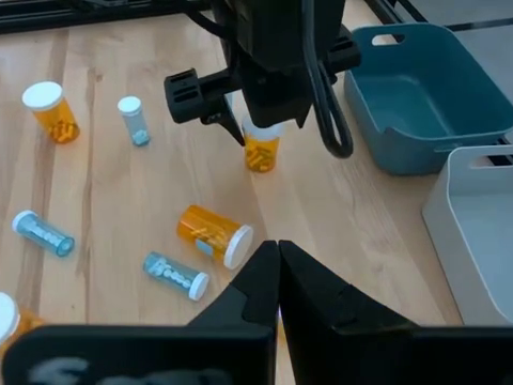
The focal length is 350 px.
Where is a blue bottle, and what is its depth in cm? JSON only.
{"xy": [37, 230], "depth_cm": 35.3}
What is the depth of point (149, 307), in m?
0.331
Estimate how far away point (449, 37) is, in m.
0.443
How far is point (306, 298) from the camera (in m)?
0.071
